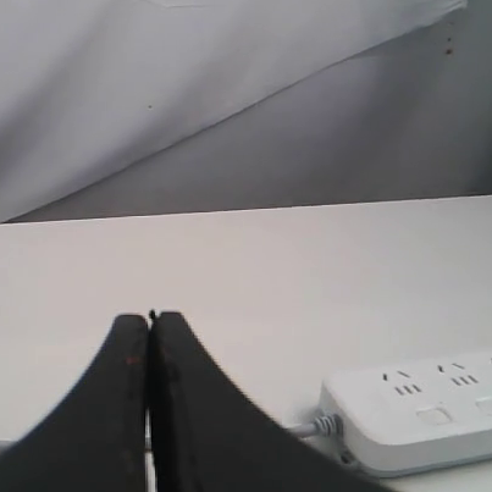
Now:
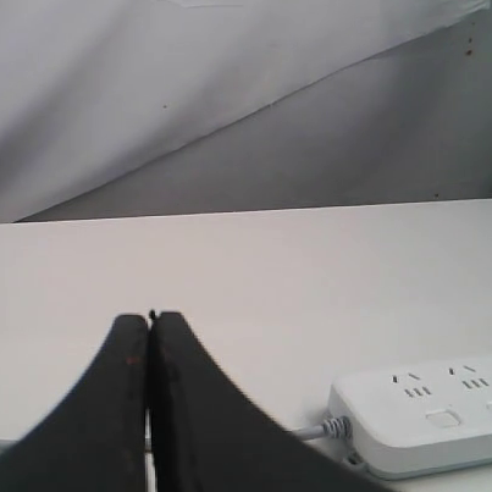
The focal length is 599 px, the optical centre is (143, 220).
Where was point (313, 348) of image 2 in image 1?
[303, 347]
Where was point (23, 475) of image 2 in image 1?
on the gripper
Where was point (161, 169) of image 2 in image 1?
[149, 168]
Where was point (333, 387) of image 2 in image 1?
[324, 385]
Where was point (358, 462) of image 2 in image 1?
[350, 460]
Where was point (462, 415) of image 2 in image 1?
[452, 412]
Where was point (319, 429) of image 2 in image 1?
[311, 427]
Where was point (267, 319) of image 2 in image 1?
[258, 318]
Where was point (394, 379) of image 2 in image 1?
[385, 376]
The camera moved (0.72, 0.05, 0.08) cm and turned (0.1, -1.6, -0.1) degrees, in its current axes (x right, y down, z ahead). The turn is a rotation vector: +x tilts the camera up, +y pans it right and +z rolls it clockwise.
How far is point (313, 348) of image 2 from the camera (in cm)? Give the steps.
In image 1: (303, 347)
Lens distortion: small
Corrected for the turn = (303, 347) rotated by (-0.1, 1.6, 0.1) degrees = (321, 349)
Disparity in x = 321 - 313 = 8 px, too small to triangulate
Estimated depth ≈ 46.6 cm
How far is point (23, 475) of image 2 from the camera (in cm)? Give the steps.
In image 1: it moves with the camera, so can't triangulate
Estimated depth ≈ 6.2 cm
